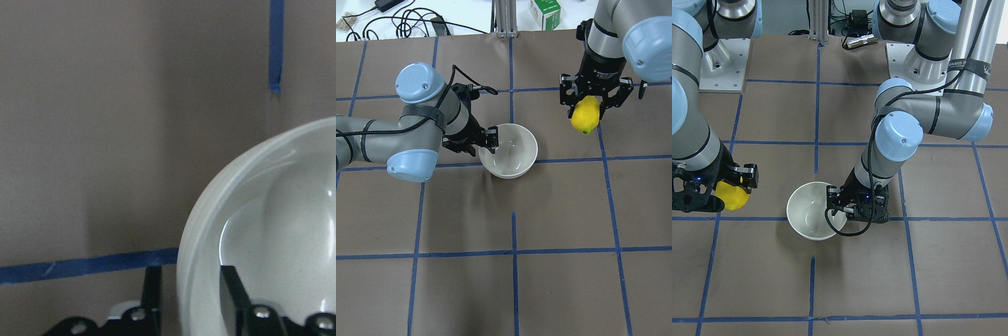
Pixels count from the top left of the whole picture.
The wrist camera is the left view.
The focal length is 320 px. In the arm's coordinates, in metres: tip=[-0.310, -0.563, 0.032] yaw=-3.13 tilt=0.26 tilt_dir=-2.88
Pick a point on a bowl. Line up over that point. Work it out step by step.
Bowl: pixel (304, 224)
Spot straight below the gripper: (171, 261)
Gap right in the picture ≈ 0.087 m
Gap up in the picture ≈ 0.018 m
Picture right, in the arm's axes = (cos(yaw), sin(yaw)) = (cos(-3.13), sin(-3.13)) = (-1.000, -0.012)
Picture up, in the arm's axes = (-sin(yaw), cos(yaw)) = (0.012, -1.000)
Move = gap right × picture right + gap up × picture up = 0.087 × (-1.000, -0.012) + 0.018 × (0.012, -1.000) = (-0.087, -0.019) m
Target = tip + move = (-0.310, -0.563) + (-0.087, -0.019) = (-0.397, -0.582) m
Distance to move = √((-0.087)² + (-0.019)²) = 0.089 m
Lined up before moving (within 0.02 m)? 0.089 ≥ 0.02, so no
